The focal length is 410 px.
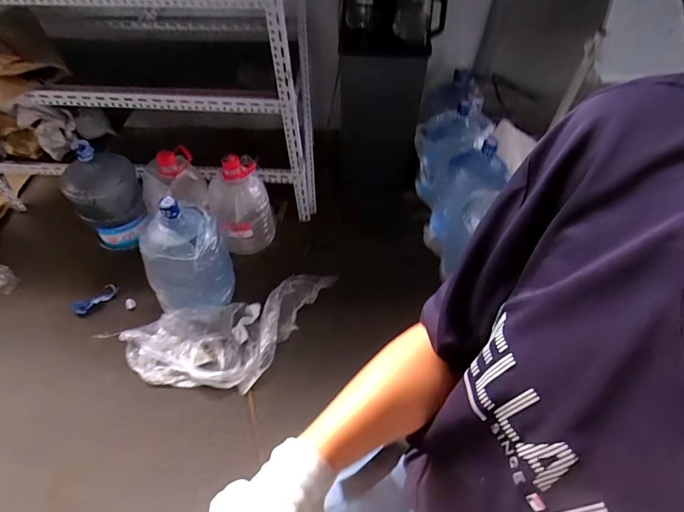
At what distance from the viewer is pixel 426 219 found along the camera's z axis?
1914mm

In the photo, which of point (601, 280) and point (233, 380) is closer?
point (601, 280)

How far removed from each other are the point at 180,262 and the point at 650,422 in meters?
1.30

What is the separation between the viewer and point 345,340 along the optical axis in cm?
155.5

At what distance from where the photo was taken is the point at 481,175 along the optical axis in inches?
60.21

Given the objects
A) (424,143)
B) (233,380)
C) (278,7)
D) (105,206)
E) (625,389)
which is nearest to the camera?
(625,389)

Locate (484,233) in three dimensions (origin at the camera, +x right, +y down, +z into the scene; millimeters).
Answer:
(104, -16, 299)

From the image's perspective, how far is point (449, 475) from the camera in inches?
13.01

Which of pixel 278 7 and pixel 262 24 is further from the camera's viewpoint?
pixel 262 24

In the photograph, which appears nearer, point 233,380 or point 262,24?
point 233,380

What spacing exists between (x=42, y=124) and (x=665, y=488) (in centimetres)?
204.0

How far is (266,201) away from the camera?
164.1 cm

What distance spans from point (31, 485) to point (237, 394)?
0.71m

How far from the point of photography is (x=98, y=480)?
1.31 m

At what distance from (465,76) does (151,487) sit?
2.02 metres

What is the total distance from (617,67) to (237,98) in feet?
4.31

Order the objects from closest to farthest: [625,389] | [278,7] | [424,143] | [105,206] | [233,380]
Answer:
[625,389], [278,7], [233,380], [105,206], [424,143]

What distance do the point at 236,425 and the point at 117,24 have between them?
1.76 meters

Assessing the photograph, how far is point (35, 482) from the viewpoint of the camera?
1.32 metres

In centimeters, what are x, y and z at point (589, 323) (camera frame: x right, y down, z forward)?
(12.9, 3.5, 21.3)

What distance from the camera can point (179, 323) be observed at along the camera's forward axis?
4.847 feet

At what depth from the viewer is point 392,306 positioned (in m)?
1.65

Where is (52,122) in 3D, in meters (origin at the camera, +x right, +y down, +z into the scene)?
(-1.131, -0.520, 1.591)
